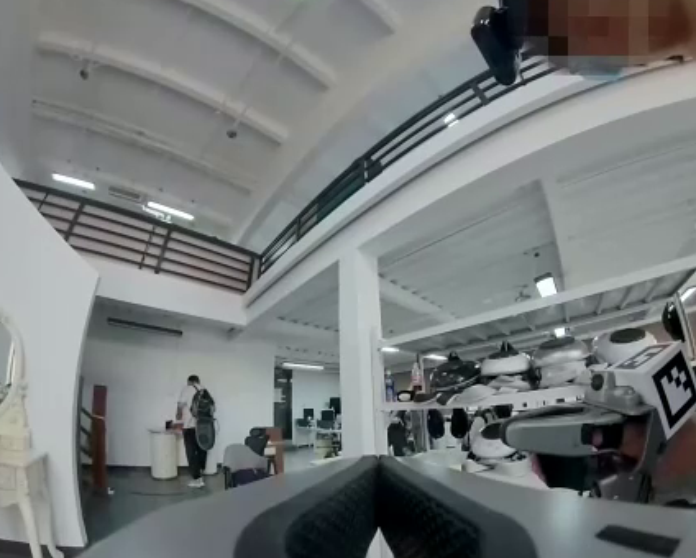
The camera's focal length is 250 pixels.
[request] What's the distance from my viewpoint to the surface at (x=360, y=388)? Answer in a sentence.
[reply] In this image, the depth of the surface at (x=360, y=388) is roughly 1.544 meters.
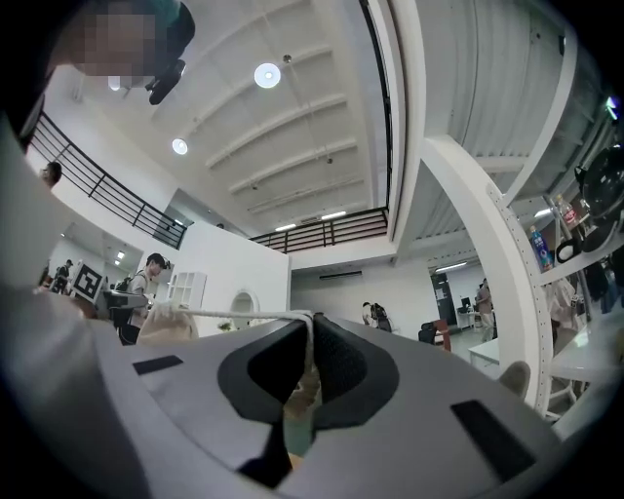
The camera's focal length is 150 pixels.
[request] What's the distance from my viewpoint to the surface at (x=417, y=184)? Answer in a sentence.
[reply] In this image, the depth of the surface at (x=417, y=184) is roughly 1.372 meters.
